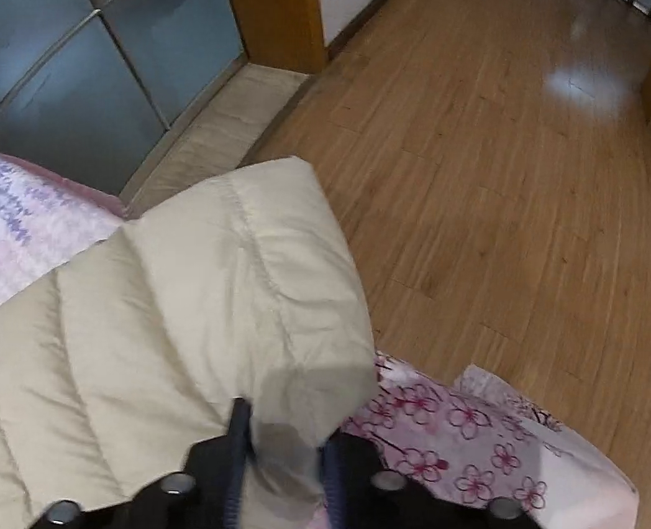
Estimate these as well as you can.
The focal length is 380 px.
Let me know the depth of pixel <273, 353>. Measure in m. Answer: 0.100 m
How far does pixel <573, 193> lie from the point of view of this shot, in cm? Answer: 96.7 cm
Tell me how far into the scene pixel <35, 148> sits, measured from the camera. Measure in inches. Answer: 25.7 in
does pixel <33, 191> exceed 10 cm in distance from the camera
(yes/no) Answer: yes
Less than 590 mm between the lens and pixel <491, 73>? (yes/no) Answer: no
